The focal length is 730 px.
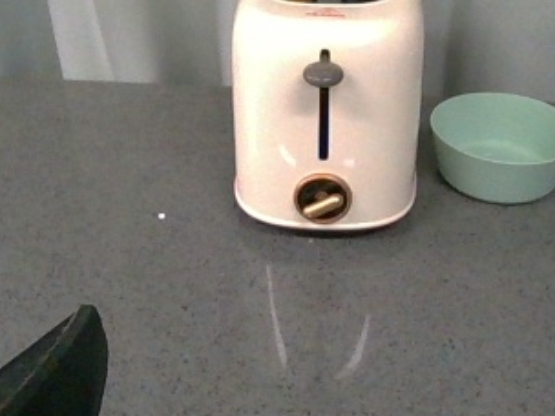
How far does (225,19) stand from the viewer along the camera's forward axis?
715 millimetres

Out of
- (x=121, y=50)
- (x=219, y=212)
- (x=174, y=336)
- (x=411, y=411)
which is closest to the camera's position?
(x=411, y=411)

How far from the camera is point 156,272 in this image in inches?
19.98

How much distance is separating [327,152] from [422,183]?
0.481ft

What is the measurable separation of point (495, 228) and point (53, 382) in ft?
1.614

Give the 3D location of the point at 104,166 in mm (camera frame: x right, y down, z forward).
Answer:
(-146, -36, 631)

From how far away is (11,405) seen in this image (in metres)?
0.080

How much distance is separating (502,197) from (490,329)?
0.456 feet

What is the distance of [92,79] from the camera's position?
2.565 feet

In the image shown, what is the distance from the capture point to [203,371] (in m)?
0.429

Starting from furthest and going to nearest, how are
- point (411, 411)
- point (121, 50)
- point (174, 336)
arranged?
point (121, 50), point (174, 336), point (411, 411)

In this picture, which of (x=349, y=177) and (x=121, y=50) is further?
(x=121, y=50)

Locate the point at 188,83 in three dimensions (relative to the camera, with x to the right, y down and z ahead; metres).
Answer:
(-0.094, -0.135, 0.788)

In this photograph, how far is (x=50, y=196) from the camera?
59.4 centimetres

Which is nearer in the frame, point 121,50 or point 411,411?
point 411,411

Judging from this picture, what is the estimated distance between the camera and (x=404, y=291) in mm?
483

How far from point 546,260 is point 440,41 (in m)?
0.292

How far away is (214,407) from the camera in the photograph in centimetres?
40.7

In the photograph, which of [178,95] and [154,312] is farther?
[178,95]

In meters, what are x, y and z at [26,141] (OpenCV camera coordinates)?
(-0.228, -0.061, 0.677)

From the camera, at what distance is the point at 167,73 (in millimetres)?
778

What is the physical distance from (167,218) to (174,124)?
0.522ft

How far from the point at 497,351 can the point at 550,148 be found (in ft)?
0.763
